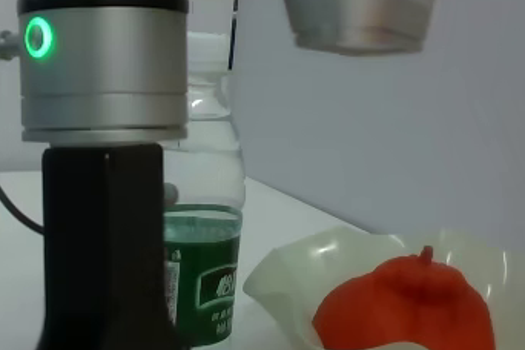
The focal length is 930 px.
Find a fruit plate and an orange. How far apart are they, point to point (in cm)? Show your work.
Fruit plate: at (511, 264), depth ≈ 54.8 cm
Orange: at (412, 310), depth ≈ 45.4 cm
Gap in the image plane ≈ 8.5 cm
Depth gap = 54.8 - 45.4 = 9.4 cm
Straight-line distance = sqrt(gap in the image plane^2 + depth gap^2) = sqrt(8.5^2 + 9.4^2) = 12.7 cm
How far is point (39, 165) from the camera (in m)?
0.921
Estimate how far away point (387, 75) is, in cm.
75.4
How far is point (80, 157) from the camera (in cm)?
27.3
